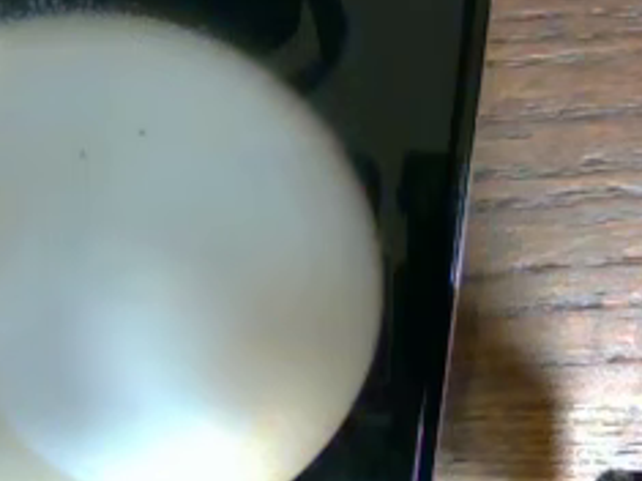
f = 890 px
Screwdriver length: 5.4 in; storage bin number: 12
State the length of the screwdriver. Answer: 5.4 in
What's the distance from my viewpoint to pixel (42, 392)? Give it in centimeters. Round it. Answer: 8
Range to the point located at (86, 255)? Give it in centimeters. Round it. Answer: 8
At what distance from the camera does pixel (96, 476) appear? Give it in centimeters. Round it. Answer: 9
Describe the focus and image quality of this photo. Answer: The photo is soft and low in resolution, with a blown-out highlight near the bottom.
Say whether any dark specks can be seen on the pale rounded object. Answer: Yes, a couple
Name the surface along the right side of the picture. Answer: Brown wood-grain surface
Which one is farther, camera-wise: pixel (528, 373) or pixel (50, 36)? Answer: pixel (528, 373)
